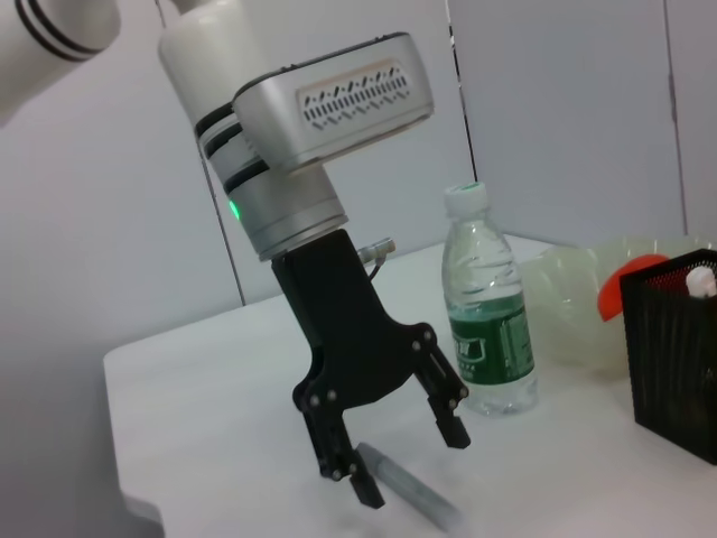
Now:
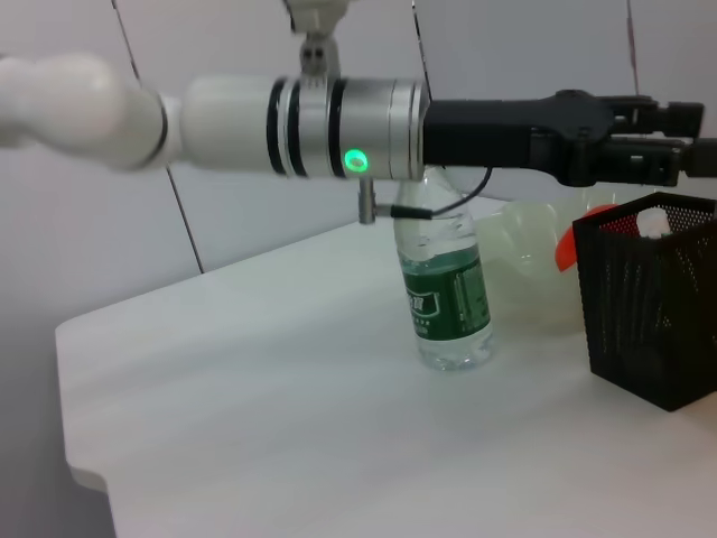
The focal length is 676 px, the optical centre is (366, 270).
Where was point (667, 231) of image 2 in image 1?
[713, 291]
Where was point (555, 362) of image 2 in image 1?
[598, 410]
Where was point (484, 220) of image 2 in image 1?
[525, 263]
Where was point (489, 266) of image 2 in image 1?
[533, 312]
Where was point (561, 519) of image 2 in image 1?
out of view
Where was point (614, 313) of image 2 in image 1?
[660, 366]
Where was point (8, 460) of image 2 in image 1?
[52, 482]
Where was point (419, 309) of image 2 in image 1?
[465, 354]
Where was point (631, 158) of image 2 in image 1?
moved
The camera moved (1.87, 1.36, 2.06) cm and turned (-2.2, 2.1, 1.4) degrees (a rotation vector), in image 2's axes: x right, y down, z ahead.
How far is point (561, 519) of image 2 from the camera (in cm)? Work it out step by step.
In image 1: out of view, so can't triangulate
Depth by eye ≈ 35.4 cm
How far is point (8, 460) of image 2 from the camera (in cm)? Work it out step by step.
In image 1: (52, 482)
Lens distortion: small
With the camera's turn undone = (52, 482) rotated by (2.2, -2.1, -1.4) degrees = (30, 465)
Parallax in x = 30 − 8 = 22 px
Pixels from centre = 30 − 366 = -336 px
Depth = (focal length × move right − pixels from centre × move ahead) / parallax = (676 × 1.87 − (-336) × 2.06) / 22 = (1264.12 − (-692.16)) / 22 = 1956.28 / 22 = 88.9 cm
